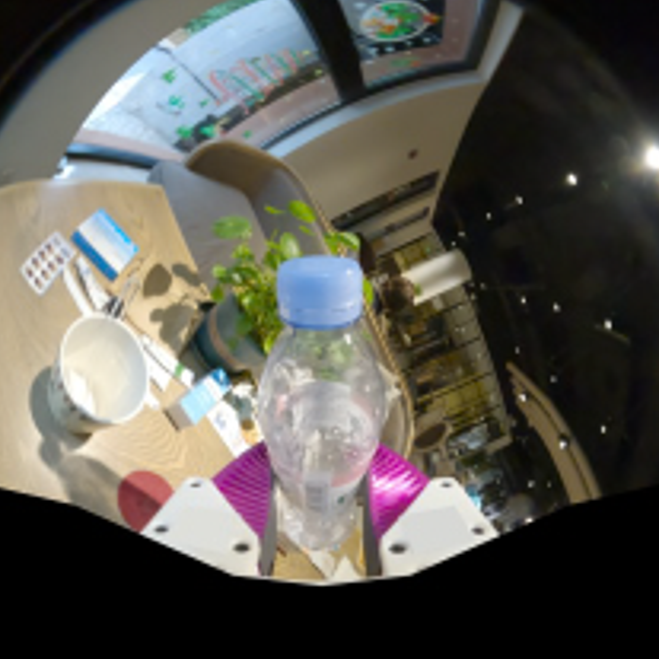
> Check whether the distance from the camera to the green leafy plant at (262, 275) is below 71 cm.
yes
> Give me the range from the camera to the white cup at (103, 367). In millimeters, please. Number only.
197
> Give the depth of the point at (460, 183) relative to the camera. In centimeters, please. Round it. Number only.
341
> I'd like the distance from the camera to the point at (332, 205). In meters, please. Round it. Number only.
2.88
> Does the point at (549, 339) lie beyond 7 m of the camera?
no
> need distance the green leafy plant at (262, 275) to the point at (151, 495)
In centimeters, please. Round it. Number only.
34
